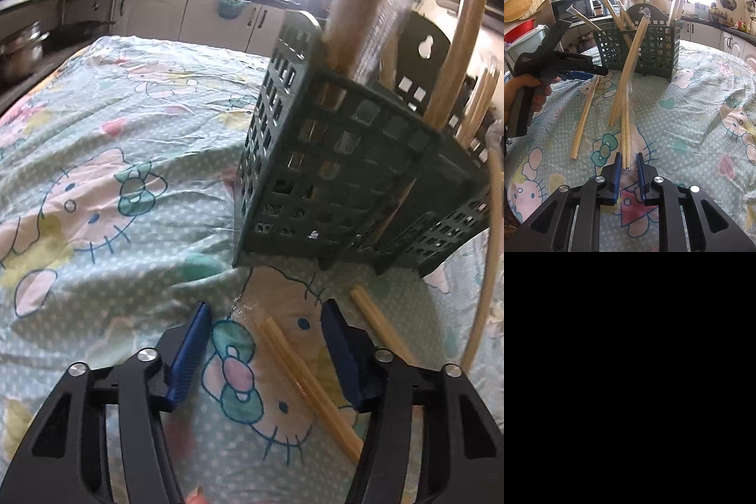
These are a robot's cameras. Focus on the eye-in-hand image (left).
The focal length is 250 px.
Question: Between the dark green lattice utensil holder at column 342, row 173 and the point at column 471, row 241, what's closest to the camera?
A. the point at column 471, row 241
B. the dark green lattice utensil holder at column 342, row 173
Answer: B.

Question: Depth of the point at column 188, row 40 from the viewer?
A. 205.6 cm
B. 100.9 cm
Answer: B.

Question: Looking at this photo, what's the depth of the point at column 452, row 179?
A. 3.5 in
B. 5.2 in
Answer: A.

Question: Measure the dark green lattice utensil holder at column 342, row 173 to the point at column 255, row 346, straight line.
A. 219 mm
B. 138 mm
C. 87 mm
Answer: C.

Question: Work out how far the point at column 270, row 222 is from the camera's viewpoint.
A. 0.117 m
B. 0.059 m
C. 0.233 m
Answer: A.

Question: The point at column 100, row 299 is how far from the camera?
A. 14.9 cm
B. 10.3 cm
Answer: B.

